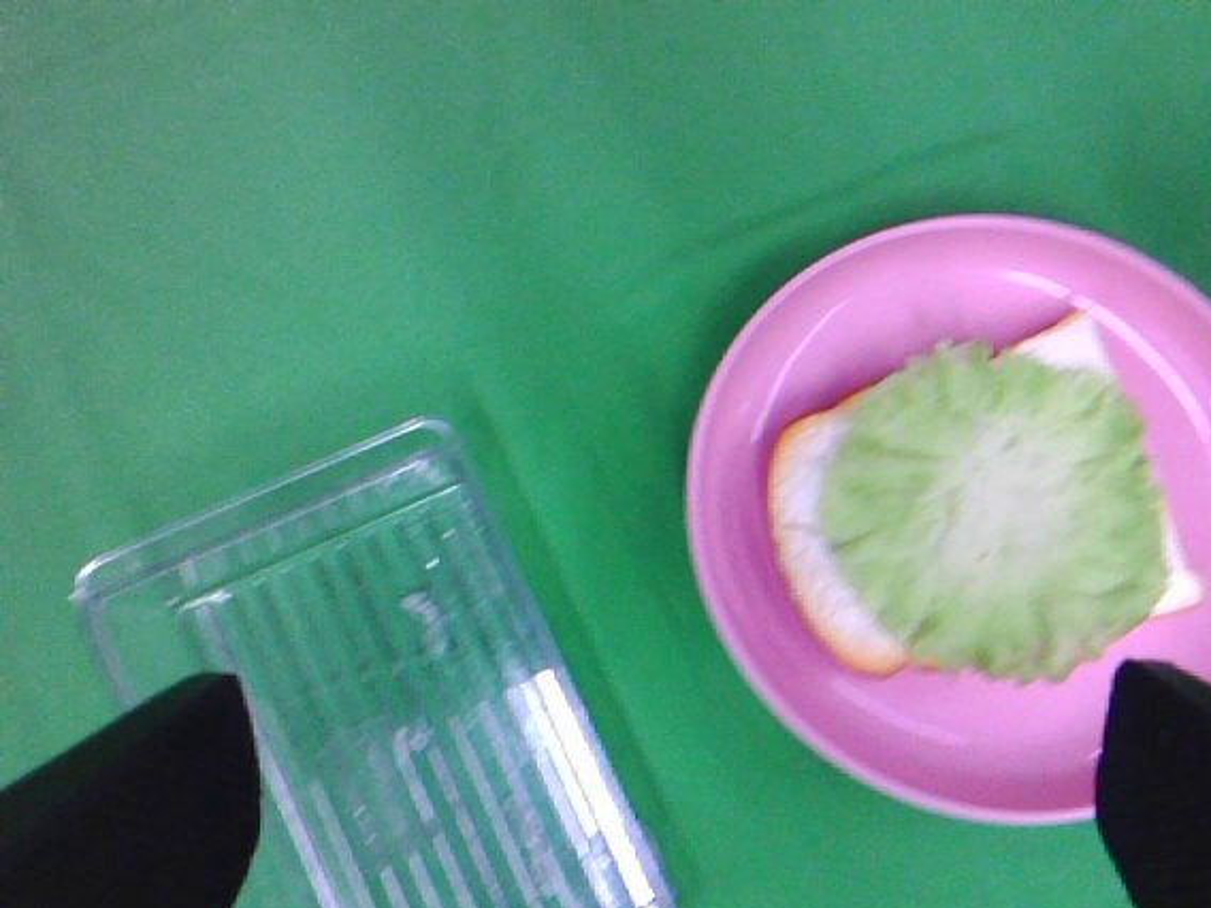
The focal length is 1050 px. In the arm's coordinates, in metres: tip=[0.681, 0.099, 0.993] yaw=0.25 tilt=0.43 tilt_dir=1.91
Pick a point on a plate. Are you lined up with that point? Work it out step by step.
Plate: pixel (960, 744)
Spot straight below the gripper: (692, 599)
Gap right in the picture ~ 0.094 m
Gap up in the picture ~ -0.048 m
Picture right, in the arm's axes = (cos(yaw), sin(yaw)) = (cos(0.25), sin(0.25)) = (0.969, 0.247)
Picture up, in the arm's axes = (-sin(yaw), cos(yaw)) = (-0.247, 0.969)
Move = gap right * picture right + gap up * picture up = 0.094 * (0.969, 0.247) + (-0.048) * (-0.247, 0.969) = (0.103, -0.023) m
New position = tip + move = (0.681, 0.099) + (0.103, -0.023) = (0.784, 0.076) m
Length of the move = sqrt(0.103**2 + (-0.023)**2) = 0.106 m
Lined up (within 0.02 m)? 0.106 >= 0.02, so no
